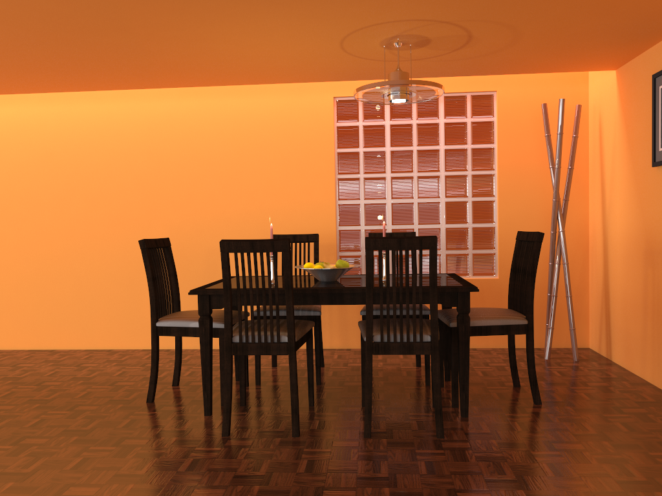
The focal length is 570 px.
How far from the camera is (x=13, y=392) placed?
3029 millimetres

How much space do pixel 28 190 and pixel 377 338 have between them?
9.91ft

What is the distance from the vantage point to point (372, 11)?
7.65ft

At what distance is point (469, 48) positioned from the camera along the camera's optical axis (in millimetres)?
2853

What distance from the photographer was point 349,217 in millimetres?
3913

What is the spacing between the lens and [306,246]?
3.93m

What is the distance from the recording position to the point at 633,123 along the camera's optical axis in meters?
3.11

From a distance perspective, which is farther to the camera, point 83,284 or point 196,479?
point 83,284

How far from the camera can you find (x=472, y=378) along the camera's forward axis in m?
3.11

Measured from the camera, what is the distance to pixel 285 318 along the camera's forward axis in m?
3.05

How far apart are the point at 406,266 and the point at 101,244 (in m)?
2.62

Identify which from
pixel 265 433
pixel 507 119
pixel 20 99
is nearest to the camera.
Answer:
pixel 265 433

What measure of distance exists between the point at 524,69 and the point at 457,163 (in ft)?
2.54

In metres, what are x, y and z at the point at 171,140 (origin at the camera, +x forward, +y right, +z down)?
(3.97, -1.10, -0.75)

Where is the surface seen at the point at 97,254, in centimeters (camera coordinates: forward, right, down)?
(404, -165, 4)

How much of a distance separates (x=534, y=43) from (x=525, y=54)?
0.60 feet

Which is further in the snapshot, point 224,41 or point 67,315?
point 67,315

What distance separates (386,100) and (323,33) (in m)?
0.48

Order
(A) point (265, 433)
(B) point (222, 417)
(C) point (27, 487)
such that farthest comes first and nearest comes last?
(B) point (222, 417) → (A) point (265, 433) → (C) point (27, 487)

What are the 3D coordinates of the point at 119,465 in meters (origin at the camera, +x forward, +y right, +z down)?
(2.06, -0.76, 0.78)

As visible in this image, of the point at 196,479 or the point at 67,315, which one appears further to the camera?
the point at 67,315

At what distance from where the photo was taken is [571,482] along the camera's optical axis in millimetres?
1860

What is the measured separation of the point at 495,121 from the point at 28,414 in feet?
10.4
